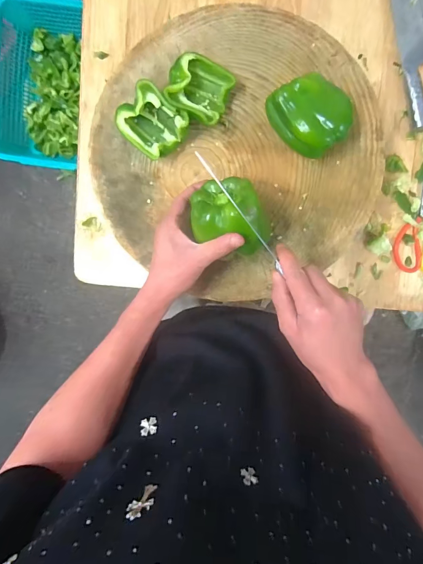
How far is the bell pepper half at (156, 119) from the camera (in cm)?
45.1
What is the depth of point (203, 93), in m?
0.427
